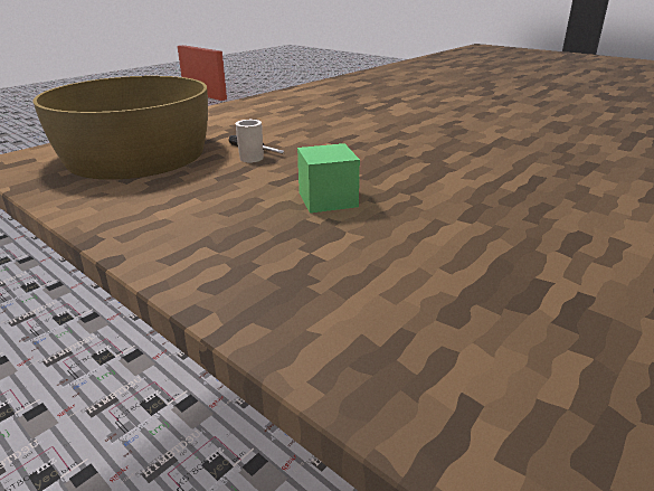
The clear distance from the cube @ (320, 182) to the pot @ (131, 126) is 0.171 meters.
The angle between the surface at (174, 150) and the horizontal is 76°.
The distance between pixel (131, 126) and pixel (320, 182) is 0.247 meters.
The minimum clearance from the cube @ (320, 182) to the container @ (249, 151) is 0.123 meters.
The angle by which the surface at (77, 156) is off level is 77°.
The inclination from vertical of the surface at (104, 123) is 3°.
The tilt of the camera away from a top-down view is 60°.
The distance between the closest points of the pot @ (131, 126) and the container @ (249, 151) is 0.045 meters.
